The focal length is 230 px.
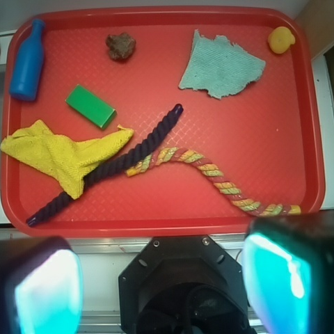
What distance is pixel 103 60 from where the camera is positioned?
0.32 m

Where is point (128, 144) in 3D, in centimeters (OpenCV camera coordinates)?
(-5.0, -3.0, 30.3)

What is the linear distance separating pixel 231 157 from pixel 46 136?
241 mm

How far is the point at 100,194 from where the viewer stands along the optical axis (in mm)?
296

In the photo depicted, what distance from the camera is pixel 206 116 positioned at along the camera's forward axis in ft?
1.02

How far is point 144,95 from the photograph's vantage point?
31.3 cm

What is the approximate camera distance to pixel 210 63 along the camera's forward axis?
0.32 metres

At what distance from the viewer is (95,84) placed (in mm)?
311

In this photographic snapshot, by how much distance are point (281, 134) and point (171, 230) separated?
19.8 centimetres

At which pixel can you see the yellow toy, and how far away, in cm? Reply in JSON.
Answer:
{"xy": [282, 39], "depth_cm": 31.1}

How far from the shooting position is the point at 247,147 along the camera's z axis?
0.31 metres

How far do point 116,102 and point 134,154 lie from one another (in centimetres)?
7.9

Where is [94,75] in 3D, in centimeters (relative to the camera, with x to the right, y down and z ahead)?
(-10.0, -12.6, 31.3)

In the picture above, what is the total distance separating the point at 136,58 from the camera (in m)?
0.32

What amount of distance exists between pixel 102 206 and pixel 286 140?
263 mm
